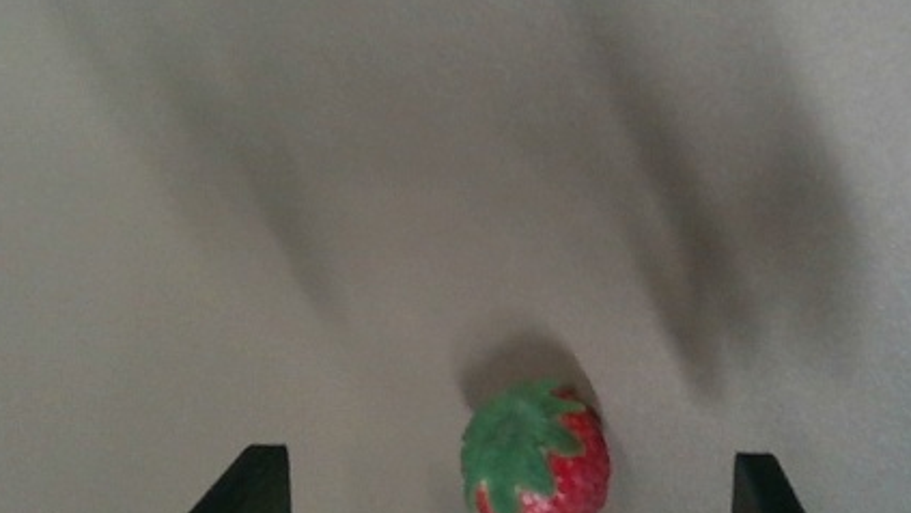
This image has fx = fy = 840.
The approach depth from the fingertips to the strawberry is about 0.2 in.
Pointing the fingers straight at the strawberry calls for a shift of 0.2 in right and 0.3 in up.
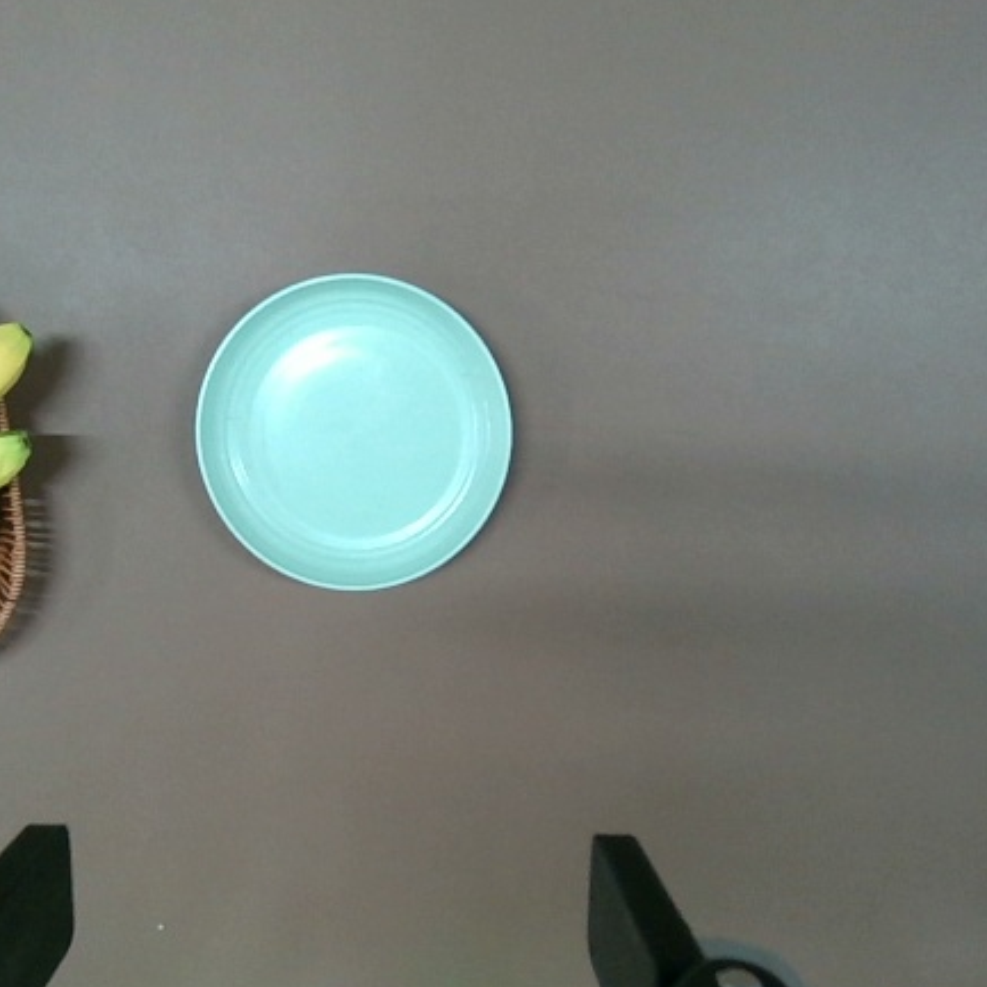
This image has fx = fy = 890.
The approach depth from the fingertips to the pale mint-green round shallow plate at (352, 402) is about 16.5 in.
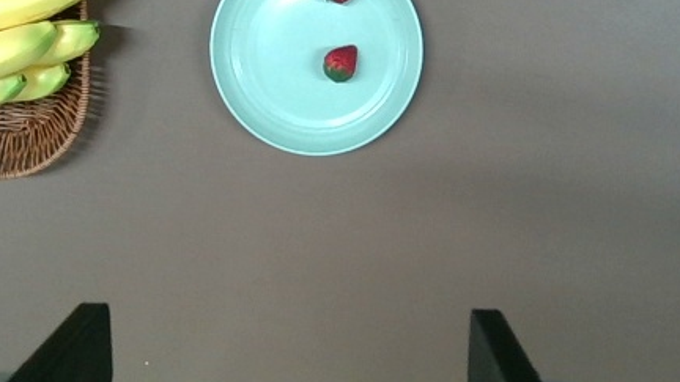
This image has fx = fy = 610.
The approach depth from the fingertips to the strawberry at (340, 60) is about 15.8 in.
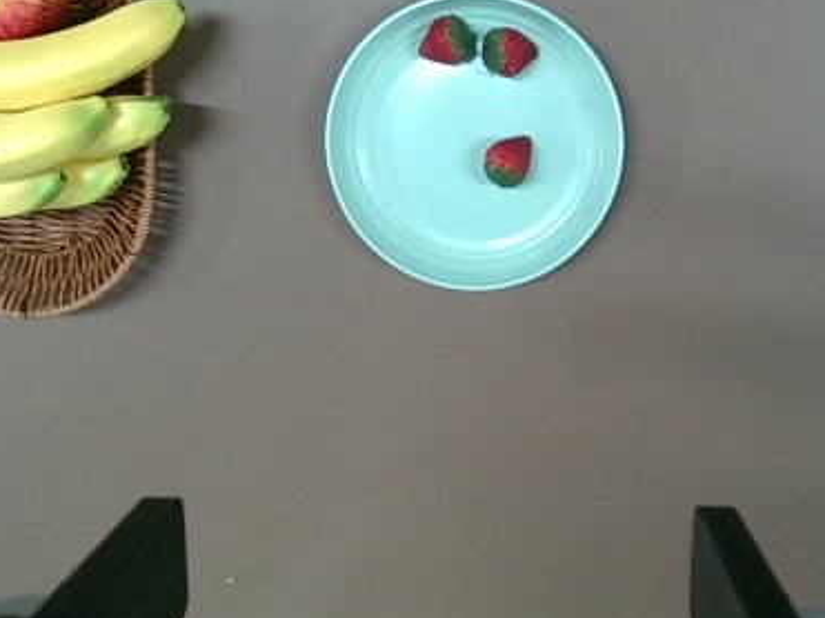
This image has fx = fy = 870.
The approach depth from the fingertips to the strawberry at (510, 158) is about 15.9 in.
